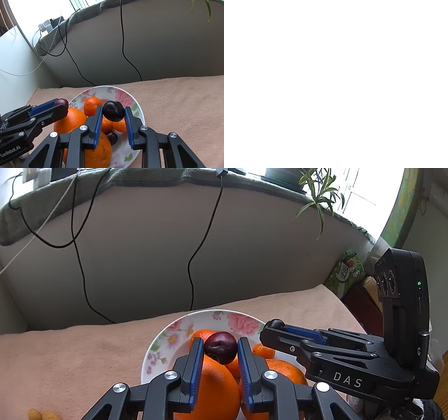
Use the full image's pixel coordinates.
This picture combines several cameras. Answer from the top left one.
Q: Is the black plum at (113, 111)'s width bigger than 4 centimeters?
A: no
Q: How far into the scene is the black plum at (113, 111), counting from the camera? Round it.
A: 11 centimeters, roughly.
